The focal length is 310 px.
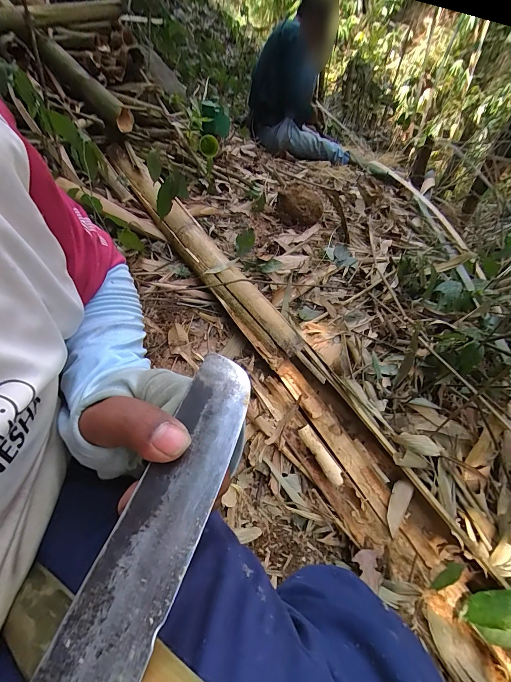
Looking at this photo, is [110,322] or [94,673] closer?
[94,673]

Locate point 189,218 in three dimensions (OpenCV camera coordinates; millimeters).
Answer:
(-186, -345, 876)

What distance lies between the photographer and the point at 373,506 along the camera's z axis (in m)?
0.526

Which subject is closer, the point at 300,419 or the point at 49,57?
the point at 300,419

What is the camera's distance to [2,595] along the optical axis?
16.3cm

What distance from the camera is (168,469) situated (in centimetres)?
14.7

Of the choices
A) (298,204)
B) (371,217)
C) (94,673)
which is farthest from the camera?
(371,217)

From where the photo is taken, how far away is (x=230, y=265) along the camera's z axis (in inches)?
29.82

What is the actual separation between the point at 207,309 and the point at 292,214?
502 millimetres

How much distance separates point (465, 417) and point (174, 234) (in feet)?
2.760

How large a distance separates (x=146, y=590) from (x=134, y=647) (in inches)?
0.60

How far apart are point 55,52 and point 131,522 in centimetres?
148.2

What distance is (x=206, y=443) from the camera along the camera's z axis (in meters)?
0.153

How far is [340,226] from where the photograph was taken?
41.62 inches

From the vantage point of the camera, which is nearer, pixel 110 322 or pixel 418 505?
pixel 110 322

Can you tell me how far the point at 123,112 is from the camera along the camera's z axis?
3.261 ft

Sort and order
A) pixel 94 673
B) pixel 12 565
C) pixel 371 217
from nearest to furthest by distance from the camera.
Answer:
pixel 94 673 → pixel 12 565 → pixel 371 217

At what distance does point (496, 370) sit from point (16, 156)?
87.1cm

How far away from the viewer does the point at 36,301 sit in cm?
16.6

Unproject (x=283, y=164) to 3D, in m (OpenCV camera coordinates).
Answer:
(0.156, -0.985, 1.730)

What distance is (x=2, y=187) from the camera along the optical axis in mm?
159

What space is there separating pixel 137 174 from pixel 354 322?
797 mm

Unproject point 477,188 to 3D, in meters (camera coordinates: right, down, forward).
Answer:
(1.328, -0.909, 1.849)
